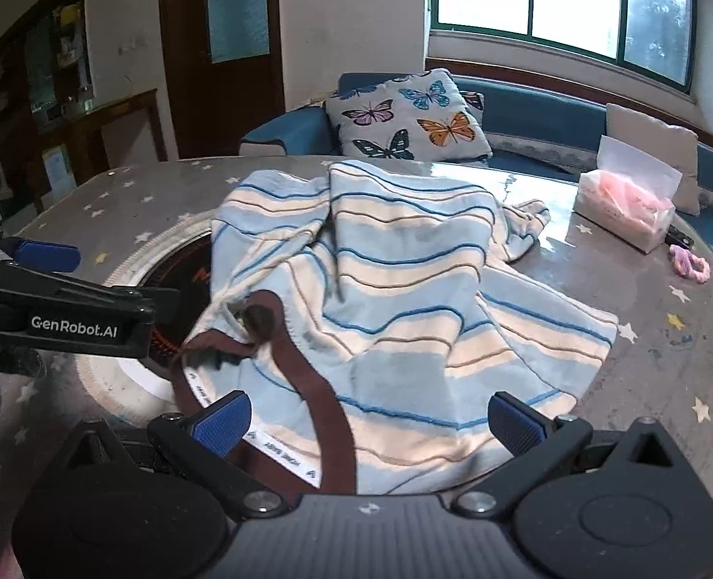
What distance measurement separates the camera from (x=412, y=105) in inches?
54.30

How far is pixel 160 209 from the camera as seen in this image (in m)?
0.446

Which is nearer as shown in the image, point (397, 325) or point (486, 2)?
point (397, 325)

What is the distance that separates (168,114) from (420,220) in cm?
247.9

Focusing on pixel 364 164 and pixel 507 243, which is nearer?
pixel 507 243

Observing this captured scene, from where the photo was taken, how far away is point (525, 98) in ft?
4.743

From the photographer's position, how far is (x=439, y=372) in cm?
18.0

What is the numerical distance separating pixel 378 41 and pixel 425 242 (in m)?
1.812

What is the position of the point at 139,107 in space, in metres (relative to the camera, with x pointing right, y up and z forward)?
(-1.406, 1.188, 1.857)

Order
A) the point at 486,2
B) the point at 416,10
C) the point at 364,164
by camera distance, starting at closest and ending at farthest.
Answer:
1. the point at 364,164
2. the point at 416,10
3. the point at 486,2

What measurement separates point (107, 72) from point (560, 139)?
117.57 inches

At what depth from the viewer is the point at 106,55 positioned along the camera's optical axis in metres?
1.793

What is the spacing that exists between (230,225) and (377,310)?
0.163m

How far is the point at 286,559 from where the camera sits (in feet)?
0.135

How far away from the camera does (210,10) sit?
181.1cm

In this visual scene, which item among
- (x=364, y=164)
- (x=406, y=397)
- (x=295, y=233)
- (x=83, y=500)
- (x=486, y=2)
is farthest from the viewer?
(x=486, y=2)

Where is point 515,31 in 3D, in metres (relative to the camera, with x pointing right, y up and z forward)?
(1.044, 1.766, 1.855)

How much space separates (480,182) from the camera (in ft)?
1.558

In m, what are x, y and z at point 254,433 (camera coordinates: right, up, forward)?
(-0.056, -0.077, 0.182)

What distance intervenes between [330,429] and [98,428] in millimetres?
128

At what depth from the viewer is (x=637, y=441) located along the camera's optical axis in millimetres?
63

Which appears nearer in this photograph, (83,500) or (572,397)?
(83,500)

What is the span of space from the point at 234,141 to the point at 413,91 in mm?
1373
